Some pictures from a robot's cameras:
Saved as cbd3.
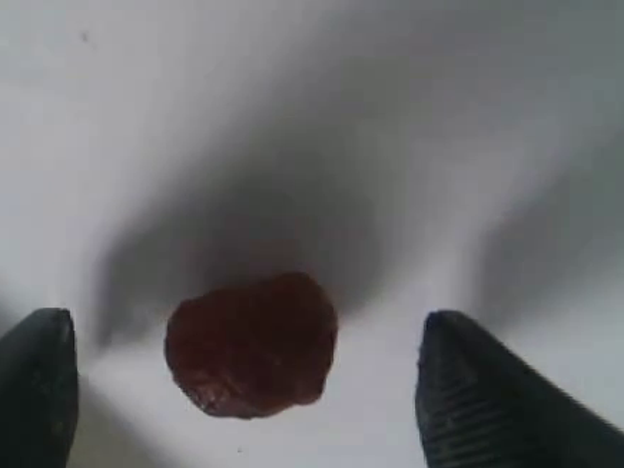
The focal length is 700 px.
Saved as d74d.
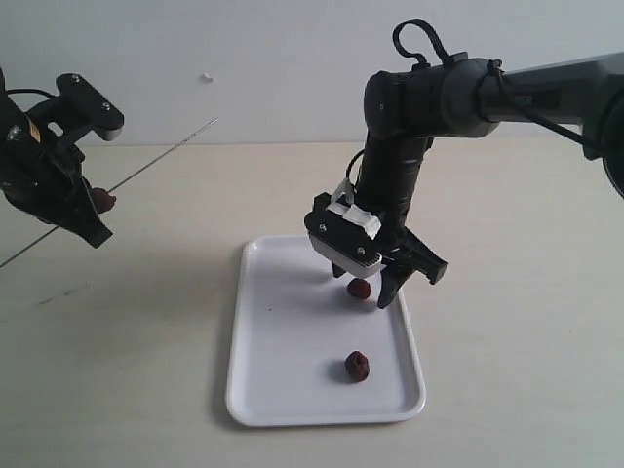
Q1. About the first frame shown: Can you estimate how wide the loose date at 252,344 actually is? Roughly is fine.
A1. That'd be about 1 inch.

